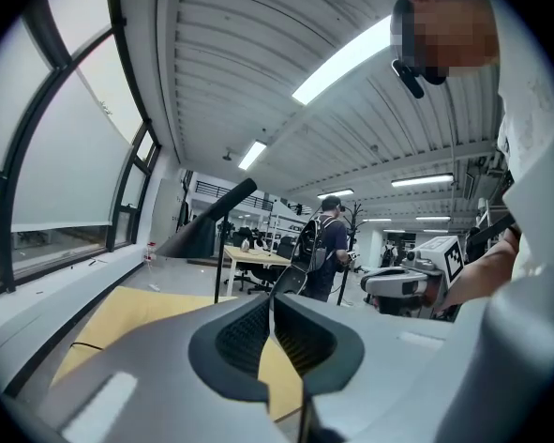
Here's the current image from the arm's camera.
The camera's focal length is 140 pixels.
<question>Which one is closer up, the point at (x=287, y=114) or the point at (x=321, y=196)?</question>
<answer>point at (x=287, y=114)</answer>
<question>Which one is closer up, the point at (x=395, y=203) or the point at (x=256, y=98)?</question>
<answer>point at (x=256, y=98)</answer>
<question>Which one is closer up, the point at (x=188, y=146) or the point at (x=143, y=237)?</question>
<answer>point at (x=143, y=237)</answer>
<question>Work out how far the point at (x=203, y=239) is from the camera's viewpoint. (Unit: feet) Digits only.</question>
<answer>1.1</answer>
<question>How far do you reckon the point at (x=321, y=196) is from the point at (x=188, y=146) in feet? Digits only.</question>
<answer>12.8</answer>
